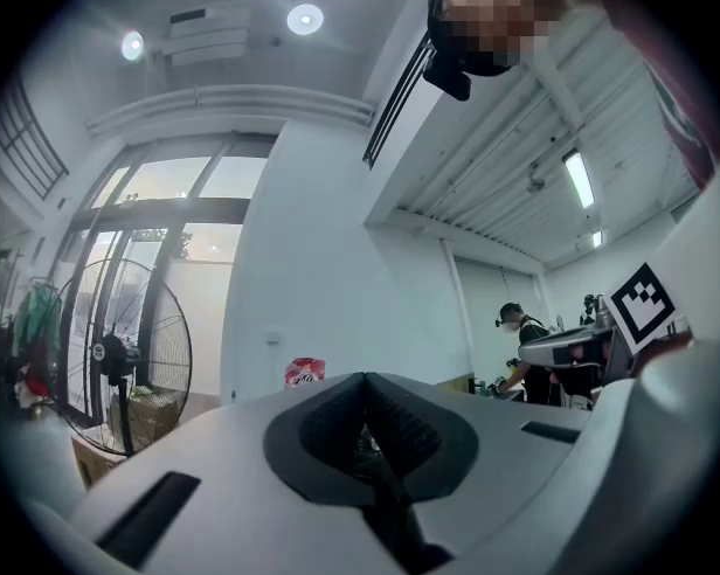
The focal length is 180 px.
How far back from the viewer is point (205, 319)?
1.387 metres

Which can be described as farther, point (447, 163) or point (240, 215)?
point (240, 215)

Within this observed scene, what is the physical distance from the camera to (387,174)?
1.400 meters

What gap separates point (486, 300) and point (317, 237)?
2.747m

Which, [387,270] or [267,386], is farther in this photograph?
[387,270]

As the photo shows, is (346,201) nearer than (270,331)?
No

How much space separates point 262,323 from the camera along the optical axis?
1281 millimetres

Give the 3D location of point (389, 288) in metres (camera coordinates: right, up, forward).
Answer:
(0.302, -0.006, 1.772)

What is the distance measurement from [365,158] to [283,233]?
1.908 m

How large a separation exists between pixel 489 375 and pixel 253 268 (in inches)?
125.55

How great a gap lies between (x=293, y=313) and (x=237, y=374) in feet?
2.122

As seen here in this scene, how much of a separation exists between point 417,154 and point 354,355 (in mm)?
1715

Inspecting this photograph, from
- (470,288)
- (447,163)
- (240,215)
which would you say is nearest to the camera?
(447,163)

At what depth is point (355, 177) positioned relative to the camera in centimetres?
219.9

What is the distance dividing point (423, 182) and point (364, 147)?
1593 millimetres

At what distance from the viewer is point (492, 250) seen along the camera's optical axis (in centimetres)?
271.8

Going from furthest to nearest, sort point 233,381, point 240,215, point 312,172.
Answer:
point 312,172 > point 240,215 > point 233,381

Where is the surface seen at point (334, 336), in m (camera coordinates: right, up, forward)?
(-0.210, -0.405, 1.434)

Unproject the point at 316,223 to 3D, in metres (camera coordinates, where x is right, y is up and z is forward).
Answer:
(-0.451, 0.656, 1.733)

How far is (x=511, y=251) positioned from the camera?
304.8 cm

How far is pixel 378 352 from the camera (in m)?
1.507

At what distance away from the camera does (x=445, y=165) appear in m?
1.516

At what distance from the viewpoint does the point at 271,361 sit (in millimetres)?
1213
